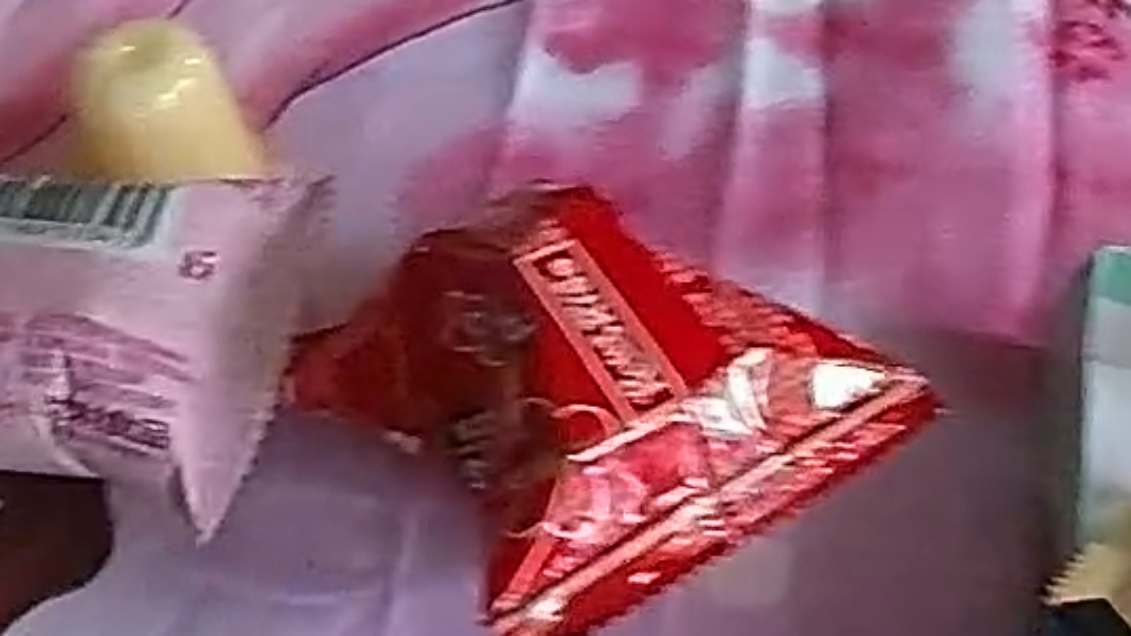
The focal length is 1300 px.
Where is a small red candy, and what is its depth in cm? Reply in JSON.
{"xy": [630, 413], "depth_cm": 16.7}
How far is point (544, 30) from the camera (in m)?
0.272
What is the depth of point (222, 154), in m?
0.233
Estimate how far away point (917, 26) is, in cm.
27.8
